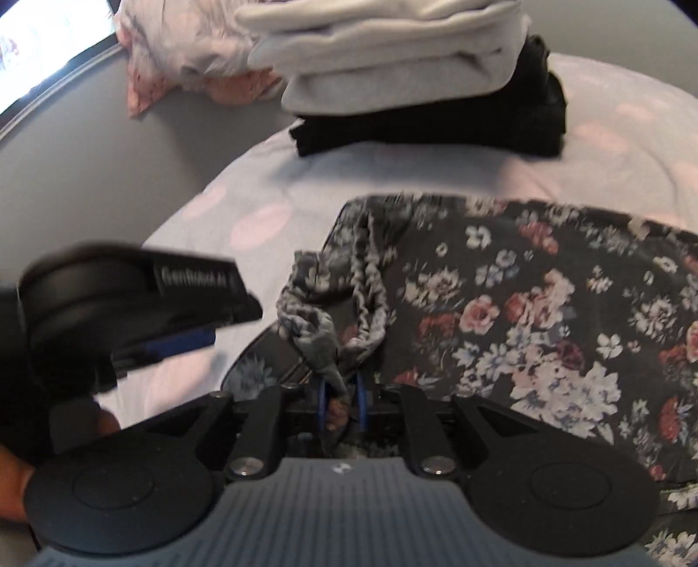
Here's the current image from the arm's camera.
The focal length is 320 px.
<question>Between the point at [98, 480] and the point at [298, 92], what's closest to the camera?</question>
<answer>the point at [98, 480]</answer>
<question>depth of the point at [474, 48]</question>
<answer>about 0.187 m</answer>
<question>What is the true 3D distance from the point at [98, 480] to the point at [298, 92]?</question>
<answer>about 0.373 m</answer>
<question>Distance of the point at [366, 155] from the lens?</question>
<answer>about 0.355 m</answer>
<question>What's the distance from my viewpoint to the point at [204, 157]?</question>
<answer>about 1.122 m</answer>
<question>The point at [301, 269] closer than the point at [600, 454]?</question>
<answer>no</answer>
